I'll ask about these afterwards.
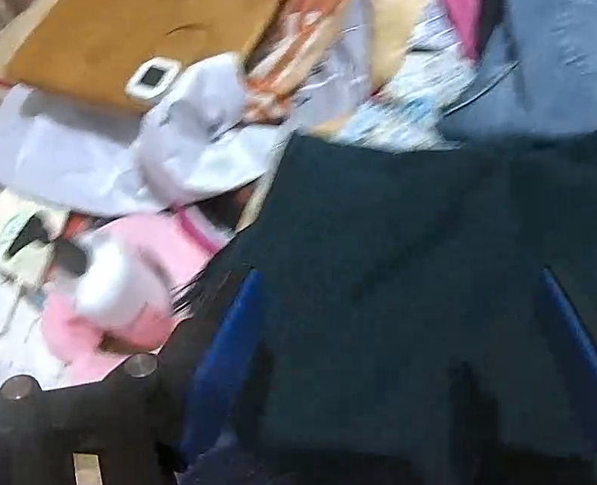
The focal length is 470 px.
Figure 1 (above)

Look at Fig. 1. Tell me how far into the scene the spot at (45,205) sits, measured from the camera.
489mm
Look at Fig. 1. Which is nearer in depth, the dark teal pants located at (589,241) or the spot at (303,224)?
The dark teal pants located at (589,241)
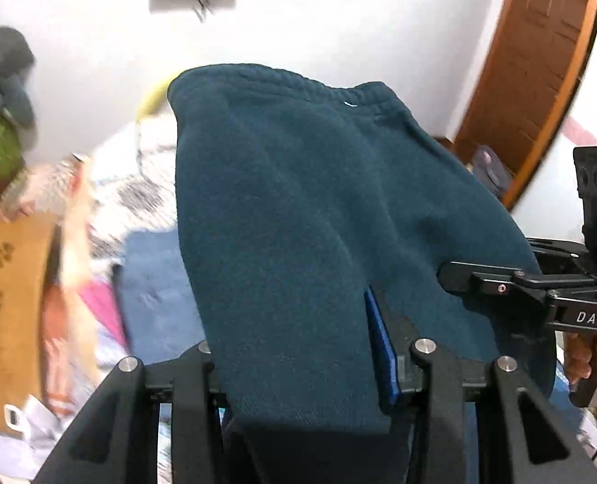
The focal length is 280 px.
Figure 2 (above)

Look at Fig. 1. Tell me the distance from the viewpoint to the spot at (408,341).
219mm
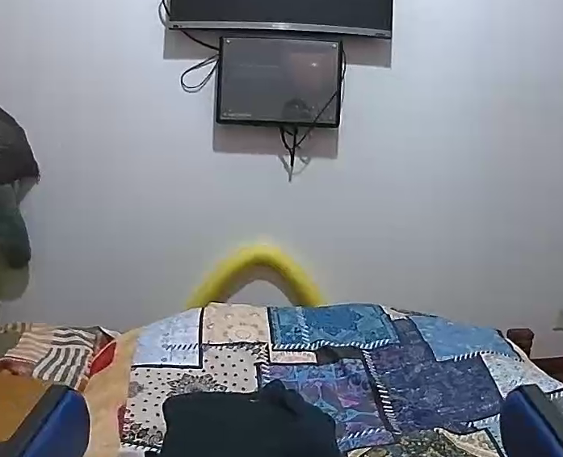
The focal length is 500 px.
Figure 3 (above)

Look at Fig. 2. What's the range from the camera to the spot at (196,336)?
336mm
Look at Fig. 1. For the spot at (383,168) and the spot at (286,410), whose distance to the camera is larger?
The spot at (383,168)
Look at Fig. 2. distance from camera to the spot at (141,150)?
563mm
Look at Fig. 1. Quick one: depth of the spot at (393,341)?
222mm
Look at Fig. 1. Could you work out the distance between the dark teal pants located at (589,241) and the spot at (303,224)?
145mm
